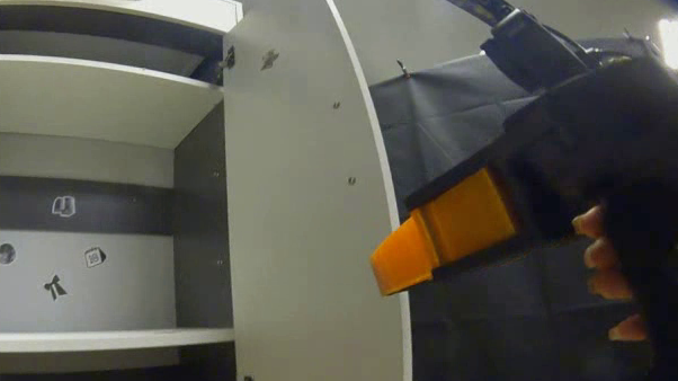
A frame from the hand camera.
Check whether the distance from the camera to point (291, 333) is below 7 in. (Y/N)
N
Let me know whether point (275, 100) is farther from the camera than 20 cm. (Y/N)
Y
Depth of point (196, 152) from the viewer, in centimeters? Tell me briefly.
The distance between the lens and point (196, 152) is 64.9 cm.
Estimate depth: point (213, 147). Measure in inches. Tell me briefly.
The camera is separated from point (213, 147) by 23.5 in.
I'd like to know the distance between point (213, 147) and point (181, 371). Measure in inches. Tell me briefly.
A string stretched from point (213, 147) to point (181, 371) would measure 18.4 in.
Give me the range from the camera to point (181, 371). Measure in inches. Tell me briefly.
The camera sees point (181, 371) at a depth of 20.7 in.
